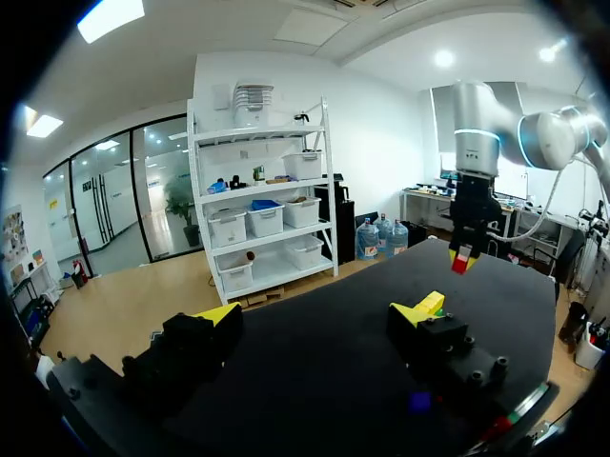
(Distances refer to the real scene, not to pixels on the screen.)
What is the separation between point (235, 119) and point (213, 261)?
1.185 m

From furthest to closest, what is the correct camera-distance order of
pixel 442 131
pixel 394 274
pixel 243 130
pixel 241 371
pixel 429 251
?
pixel 442 131 > pixel 243 130 > pixel 429 251 > pixel 394 274 > pixel 241 371

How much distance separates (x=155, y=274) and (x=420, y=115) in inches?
192.98

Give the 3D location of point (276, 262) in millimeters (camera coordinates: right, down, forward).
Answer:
(-385, 306, 2037)

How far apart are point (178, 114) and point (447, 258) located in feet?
11.620

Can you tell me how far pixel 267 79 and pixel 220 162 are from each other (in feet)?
2.920

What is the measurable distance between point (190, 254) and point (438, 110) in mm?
4822

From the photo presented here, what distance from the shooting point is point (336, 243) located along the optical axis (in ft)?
6.447

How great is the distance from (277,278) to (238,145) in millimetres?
1325

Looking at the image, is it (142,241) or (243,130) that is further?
(142,241)

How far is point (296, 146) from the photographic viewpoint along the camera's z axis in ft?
6.547

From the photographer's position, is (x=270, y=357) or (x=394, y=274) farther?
(x=394, y=274)

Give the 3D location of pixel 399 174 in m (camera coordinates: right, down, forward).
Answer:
(1.294, -0.877, 2.752)

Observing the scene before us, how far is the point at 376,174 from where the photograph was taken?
256.2cm

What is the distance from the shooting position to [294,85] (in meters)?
1.778

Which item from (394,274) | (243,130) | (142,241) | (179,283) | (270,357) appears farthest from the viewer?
(142,241)

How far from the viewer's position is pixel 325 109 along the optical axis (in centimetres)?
150.2

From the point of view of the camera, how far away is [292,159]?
161.4 centimetres

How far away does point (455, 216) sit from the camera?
1.047 feet

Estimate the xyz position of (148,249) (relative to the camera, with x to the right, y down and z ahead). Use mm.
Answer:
(-2755, 286, 2483)

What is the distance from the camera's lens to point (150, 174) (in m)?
2.241

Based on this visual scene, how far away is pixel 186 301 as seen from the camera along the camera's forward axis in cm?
164.7

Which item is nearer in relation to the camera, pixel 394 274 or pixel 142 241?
pixel 394 274
